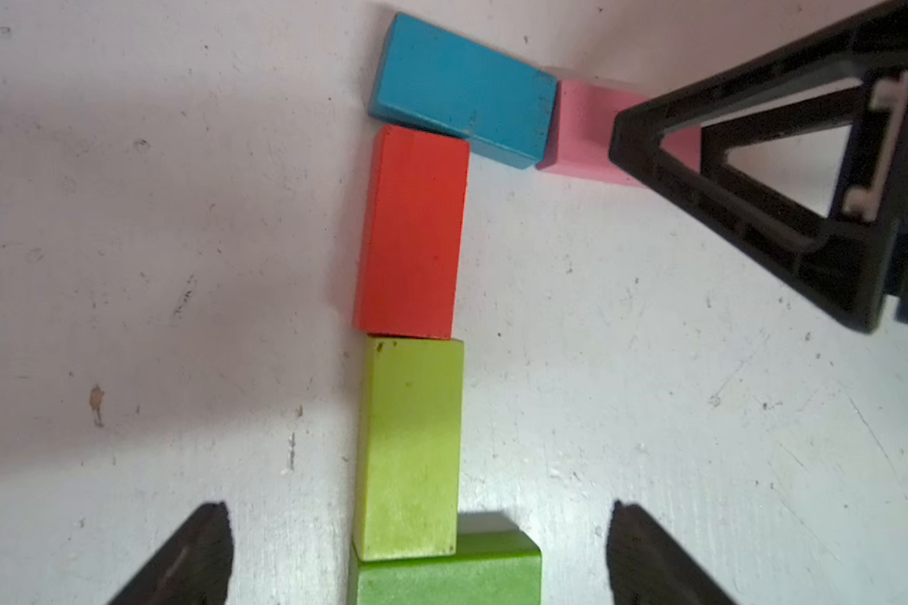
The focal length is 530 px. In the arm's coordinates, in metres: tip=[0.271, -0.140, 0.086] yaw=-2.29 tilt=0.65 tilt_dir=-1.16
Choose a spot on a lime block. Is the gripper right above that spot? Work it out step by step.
Lime block: at (408, 447)
Where the gripper would land: (343, 438)
Gap right in the picture ≈ 0.016 m
Gap up in the picture ≈ 0.000 m
Picture right, in the arm's axes = (cos(yaw), sin(yaw)) = (cos(-2.29), sin(-2.29)) = (-0.659, -0.752)
Picture up, in the arm's axes = (-sin(yaw), cos(yaw)) = (0.752, -0.659)
Move = gap right · picture right + gap up · picture up = 0.016 · (-0.659, -0.752) + 0.000 · (0.752, -0.659) = (-0.011, -0.012) m
Goal = tip + move = (0.271, -0.140) + (-0.011, -0.012) = (0.260, -0.152) m
Length of the move = √((-0.011)² + (-0.012)²) = 0.016 m
Lined up (within 0.02 m)? 0.016 < 0.02, so yes
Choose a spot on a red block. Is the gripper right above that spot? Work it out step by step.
Red block: at (408, 229)
Where the gripper would land: (343, 438)
Gap right in the picture ≈ 0.017 m
Gap up in the picture ≈ 0.060 m
Picture right, in the arm's axes = (cos(yaw), sin(yaw)) = (cos(-2.29), sin(-2.29)) = (-0.659, -0.752)
Picture up, in the arm's axes = (-sin(yaw), cos(yaw)) = (0.752, -0.659)
Move = gap right · picture right + gap up · picture up = 0.017 · (-0.659, -0.752) + 0.060 · (0.752, -0.659) = (0.034, -0.052) m
Goal = tip + move = (0.271, -0.140) + (0.034, -0.052) = (0.305, -0.192) m
Length of the move = √(0.034² + (-0.052)²) = 0.062 m
Lined up (within 0.02 m)? 0.062 ≥ 0.02, so no
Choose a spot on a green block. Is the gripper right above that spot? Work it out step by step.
Green block: at (442, 601)
Where the gripper would land: (343, 438)
Gap right in the picture ≈ 0.028 m
Gap up in the picture ≈ -0.044 m
Picture right, in the arm's axes = (cos(yaw), sin(yaw)) = (cos(-2.29), sin(-2.29)) = (-0.659, -0.752)
Picture up, in the arm's axes = (-sin(yaw), cos(yaw)) = (0.752, -0.659)
Move = gap right · picture right + gap up · picture up = 0.028 · (-0.659, -0.752) + (-0.044) · (0.752, -0.659) = (-0.052, 0.008) m
Goal = tip + move = (0.271, -0.140) + (-0.052, 0.008) = (0.219, -0.132) m
Length of the move = √((-0.052)² + 0.008²) = 0.053 m
Lined up (within 0.02 m)? 0.053 ≥ 0.02, so no
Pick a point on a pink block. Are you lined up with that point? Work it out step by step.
Pink block: at (586, 133)
Where the gripper would land: (343, 438)
Gap right in the picture ≈ 0.078 m
Gap up in the picture ≈ 0.093 m
Picture right, in the arm's axes = (cos(yaw), sin(yaw)) = (cos(-2.29), sin(-2.29)) = (-0.659, -0.752)
Picture up, in the arm's axes = (-sin(yaw), cos(yaw)) = (0.752, -0.659)
Move = gap right · picture right + gap up · picture up = 0.078 · (-0.659, -0.752) + 0.093 · (0.752, -0.659) = (0.019, -0.120) m
Goal = tip + move = (0.271, -0.140) + (0.019, -0.120) = (0.290, -0.260) m
Length of the move = √(0.019² + (-0.120)²) = 0.121 m
Lined up (within 0.02 m)? 0.121 ≥ 0.02, so no
